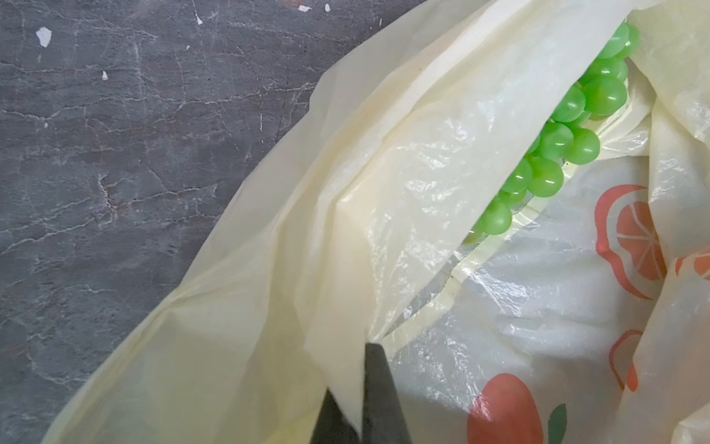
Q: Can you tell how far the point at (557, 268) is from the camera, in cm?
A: 20.1
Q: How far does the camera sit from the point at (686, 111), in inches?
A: 7.6
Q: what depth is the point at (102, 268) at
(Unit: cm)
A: 15.8
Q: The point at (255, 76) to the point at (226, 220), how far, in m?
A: 0.074
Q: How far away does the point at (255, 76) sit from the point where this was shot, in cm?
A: 18.5
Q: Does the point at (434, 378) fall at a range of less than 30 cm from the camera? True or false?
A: true
